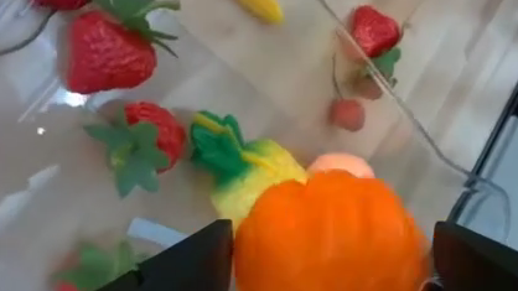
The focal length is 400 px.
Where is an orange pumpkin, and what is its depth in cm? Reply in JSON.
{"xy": [332, 269], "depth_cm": 8.9}
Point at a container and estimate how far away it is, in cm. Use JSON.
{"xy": [10, 198], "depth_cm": 16.3}
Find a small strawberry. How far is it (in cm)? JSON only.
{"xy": [114, 37], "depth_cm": 15.1}
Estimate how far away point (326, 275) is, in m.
0.089
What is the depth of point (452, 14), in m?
0.344
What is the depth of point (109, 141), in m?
0.173
